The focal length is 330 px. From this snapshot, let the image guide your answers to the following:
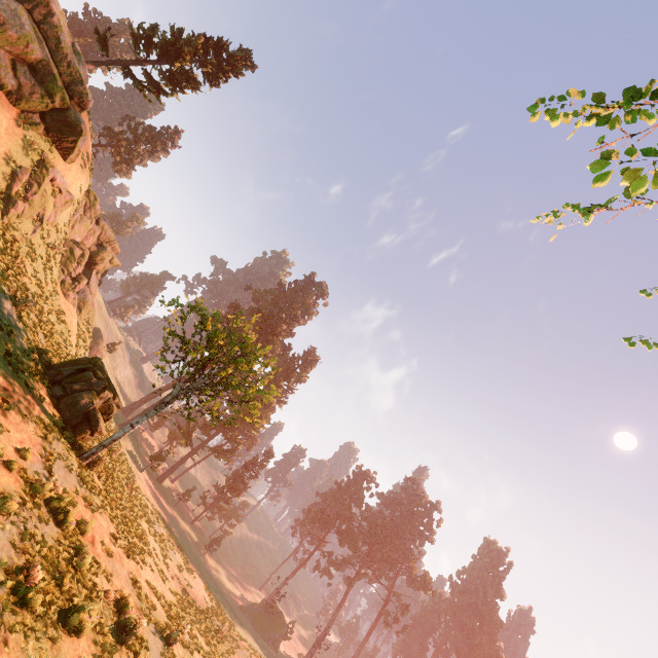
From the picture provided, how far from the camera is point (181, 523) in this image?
45719 millimetres

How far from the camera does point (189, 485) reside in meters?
71.8

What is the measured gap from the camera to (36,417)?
12086 mm

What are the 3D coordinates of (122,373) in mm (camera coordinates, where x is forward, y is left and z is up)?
(67250, 42136, -9142)

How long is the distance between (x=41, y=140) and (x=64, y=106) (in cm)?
232

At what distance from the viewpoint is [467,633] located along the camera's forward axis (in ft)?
210

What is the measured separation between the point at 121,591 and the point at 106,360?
54.0m

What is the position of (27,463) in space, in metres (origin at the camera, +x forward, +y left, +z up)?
(10.41, 9.54, -4.24)

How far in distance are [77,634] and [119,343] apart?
174 ft

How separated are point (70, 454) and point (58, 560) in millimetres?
5886

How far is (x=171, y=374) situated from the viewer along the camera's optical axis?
19312 millimetres

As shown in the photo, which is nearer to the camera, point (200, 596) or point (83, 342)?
point (200, 596)

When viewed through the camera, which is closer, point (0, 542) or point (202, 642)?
point (0, 542)

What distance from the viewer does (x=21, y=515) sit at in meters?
8.38

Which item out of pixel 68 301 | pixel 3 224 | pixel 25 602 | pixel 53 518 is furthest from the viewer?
pixel 68 301

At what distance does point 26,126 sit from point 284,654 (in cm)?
6750

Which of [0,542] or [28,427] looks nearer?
[0,542]

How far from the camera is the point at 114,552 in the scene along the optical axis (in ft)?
41.4

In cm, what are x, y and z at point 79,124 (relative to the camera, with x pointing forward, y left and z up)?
(1883, 1427, 1168)

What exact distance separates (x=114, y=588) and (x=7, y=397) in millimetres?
7307

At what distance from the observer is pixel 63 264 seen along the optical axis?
23922 millimetres

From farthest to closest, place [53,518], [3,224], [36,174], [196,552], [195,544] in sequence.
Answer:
[195,544]
[196,552]
[36,174]
[3,224]
[53,518]

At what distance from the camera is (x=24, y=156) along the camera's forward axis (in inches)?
699
